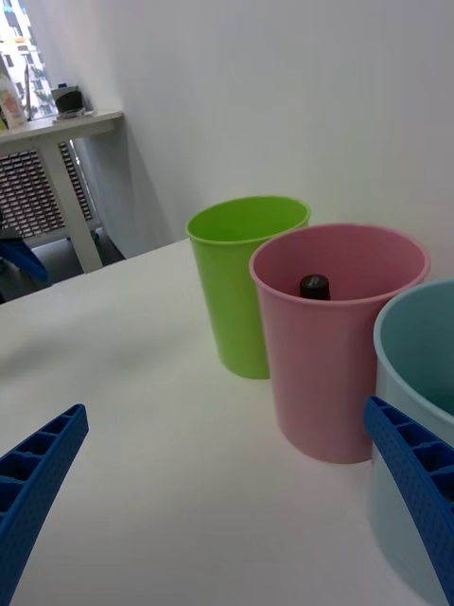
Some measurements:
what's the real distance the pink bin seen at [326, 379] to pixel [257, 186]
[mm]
That's roughly 522 millimeters.
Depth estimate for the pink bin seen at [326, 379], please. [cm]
About 35.8 centimeters.
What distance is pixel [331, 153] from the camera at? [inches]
Pixel [331, 153] sits about 21.8 inches away.
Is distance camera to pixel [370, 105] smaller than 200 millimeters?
No.
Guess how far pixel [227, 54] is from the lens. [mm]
684 millimeters from the camera.
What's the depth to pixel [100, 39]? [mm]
Roughly 1322 millimeters.
